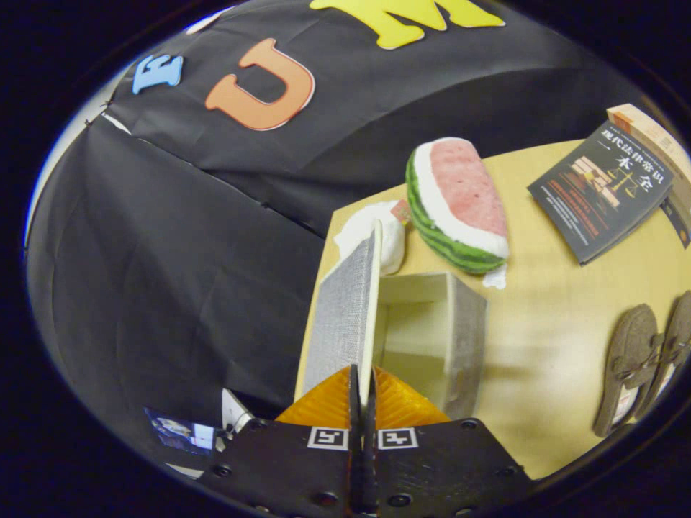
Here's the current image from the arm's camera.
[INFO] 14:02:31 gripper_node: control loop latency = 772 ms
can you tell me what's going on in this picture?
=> a gripper with orange fingers is at an open grey box on a wooden table, with a watermelon plush, books and a pair of brown shoes around it and colourful letters on a black backdrop.
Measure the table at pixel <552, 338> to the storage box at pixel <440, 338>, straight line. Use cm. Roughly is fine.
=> 19 cm
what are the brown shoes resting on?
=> the wooden table
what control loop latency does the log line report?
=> 772 ms
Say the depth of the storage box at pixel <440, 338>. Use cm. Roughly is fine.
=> 33 cm
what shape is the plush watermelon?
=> a wedge, like a cut slice
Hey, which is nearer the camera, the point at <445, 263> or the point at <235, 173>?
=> the point at <445, 263>
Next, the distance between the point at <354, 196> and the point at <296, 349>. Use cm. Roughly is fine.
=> 83 cm
